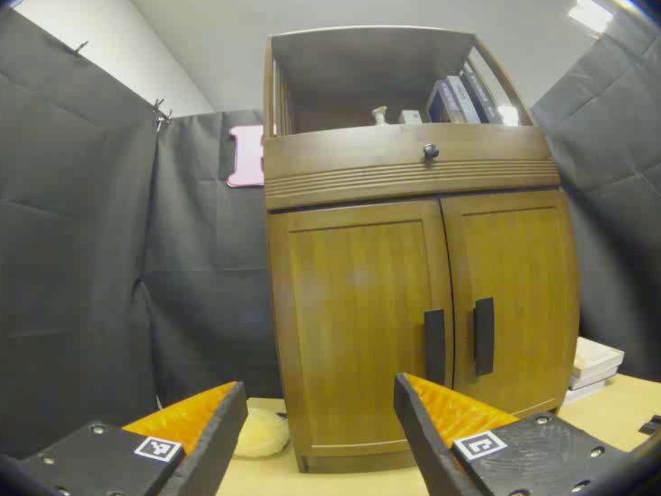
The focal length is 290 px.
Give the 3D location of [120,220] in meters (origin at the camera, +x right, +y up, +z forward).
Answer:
(-0.880, 0.126, 0.977)

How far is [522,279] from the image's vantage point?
42.8 centimetres

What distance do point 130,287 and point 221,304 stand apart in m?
0.40

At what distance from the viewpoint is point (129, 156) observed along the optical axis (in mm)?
1080

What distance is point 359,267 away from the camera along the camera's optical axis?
42.3cm

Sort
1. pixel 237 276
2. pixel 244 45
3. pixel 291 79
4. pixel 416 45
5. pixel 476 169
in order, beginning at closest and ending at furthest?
pixel 476 169
pixel 416 45
pixel 291 79
pixel 237 276
pixel 244 45

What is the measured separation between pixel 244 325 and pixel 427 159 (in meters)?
0.94

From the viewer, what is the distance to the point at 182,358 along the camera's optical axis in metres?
1.00

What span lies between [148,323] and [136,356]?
0.558 ft

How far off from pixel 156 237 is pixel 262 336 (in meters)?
0.65

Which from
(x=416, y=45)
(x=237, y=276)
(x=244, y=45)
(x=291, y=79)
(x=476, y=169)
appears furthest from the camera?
(x=244, y=45)

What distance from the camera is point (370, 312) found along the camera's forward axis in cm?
42.4

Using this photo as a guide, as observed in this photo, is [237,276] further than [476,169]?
Yes

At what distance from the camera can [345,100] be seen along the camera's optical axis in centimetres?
92.9

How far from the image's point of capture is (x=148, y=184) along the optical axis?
3.863ft

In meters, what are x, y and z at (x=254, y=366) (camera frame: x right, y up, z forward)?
(-0.299, -0.543, 1.037)

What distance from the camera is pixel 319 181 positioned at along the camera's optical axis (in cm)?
44.2

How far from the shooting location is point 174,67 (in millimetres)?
1704

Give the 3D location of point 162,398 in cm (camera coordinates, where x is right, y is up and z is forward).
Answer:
(-71.9, -75.7, 94.0)

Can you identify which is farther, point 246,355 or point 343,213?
point 246,355

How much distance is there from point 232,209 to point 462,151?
3.153ft

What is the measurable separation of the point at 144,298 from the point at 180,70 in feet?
7.15
